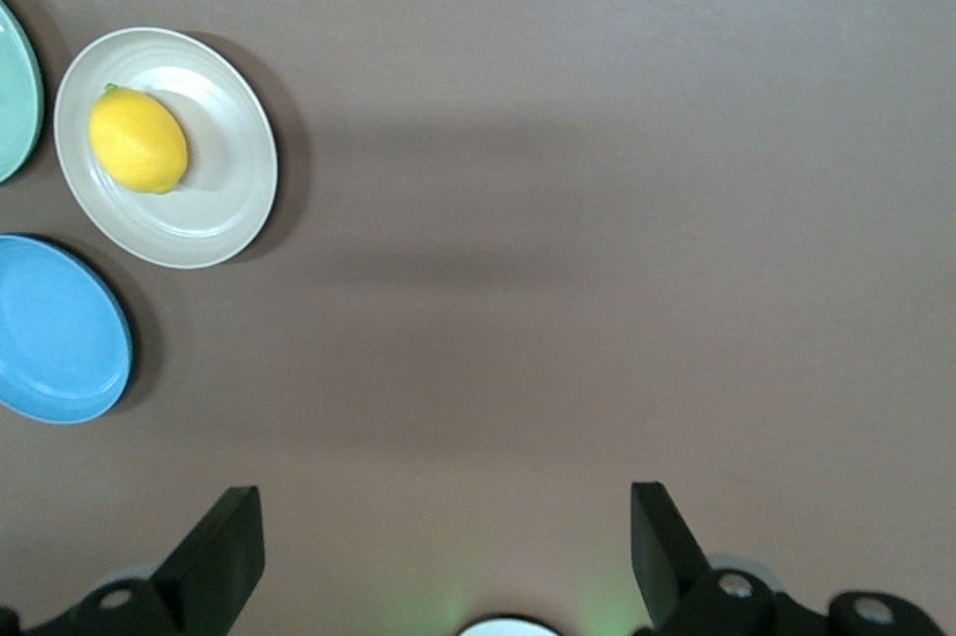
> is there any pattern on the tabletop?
no, it's plain
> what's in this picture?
a lemon sits on a pale plate beside a blue plate and a partly visible green one on a plain greyish-brown surface, with black gripper fingers at the bottom.
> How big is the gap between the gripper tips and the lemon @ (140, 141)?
Around 17.3 inches
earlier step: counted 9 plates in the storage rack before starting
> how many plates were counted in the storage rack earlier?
9 plates
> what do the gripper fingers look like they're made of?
they look like black plastic or dark-coated metal.
